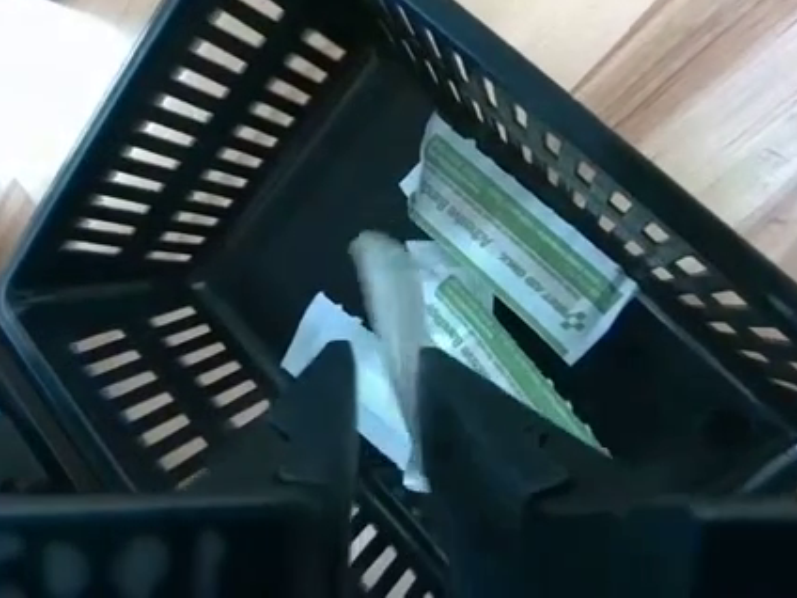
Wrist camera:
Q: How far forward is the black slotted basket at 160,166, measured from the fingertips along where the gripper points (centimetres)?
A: ~4.1 cm
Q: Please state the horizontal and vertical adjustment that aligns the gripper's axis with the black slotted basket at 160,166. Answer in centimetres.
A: left: 5.0 cm, up: 2.9 cm
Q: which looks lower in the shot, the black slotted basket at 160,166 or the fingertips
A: the fingertips
